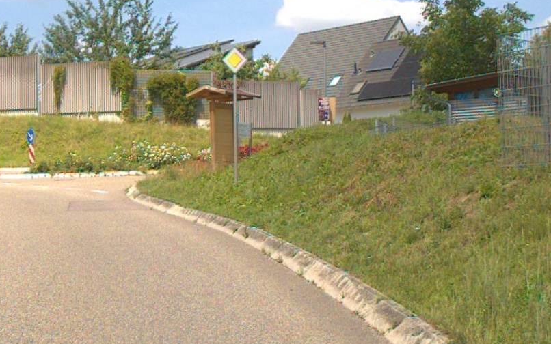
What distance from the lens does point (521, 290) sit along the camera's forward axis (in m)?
8.88

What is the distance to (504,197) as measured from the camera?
12.0m

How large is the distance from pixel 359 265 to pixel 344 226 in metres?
3.09

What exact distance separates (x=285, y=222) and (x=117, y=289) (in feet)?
18.3

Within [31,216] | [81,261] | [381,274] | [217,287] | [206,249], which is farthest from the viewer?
[31,216]

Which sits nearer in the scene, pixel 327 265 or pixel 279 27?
pixel 327 265

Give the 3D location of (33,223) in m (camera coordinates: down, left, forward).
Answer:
(0.99, 4.80, 21.64)

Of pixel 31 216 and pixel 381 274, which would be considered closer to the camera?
pixel 381 274

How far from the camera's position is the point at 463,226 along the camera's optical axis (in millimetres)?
11925

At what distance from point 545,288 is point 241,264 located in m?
6.98

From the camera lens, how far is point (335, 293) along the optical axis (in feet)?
38.2

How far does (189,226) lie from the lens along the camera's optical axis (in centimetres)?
2064

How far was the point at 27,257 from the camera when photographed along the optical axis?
15338mm

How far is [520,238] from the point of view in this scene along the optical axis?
1044cm

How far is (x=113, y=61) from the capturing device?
60477 millimetres

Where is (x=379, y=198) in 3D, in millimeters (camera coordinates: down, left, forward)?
(356, -1427, 15550)

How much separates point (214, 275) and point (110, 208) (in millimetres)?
12791

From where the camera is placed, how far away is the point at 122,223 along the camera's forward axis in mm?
21656

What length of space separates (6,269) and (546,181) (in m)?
6.68

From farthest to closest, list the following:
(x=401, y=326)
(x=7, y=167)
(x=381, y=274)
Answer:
1. (x=7, y=167)
2. (x=381, y=274)
3. (x=401, y=326)

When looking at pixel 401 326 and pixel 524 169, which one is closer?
pixel 401 326

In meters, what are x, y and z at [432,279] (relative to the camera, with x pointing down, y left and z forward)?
(0.98, -1.49, 10.82)

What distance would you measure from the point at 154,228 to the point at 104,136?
38.7 meters
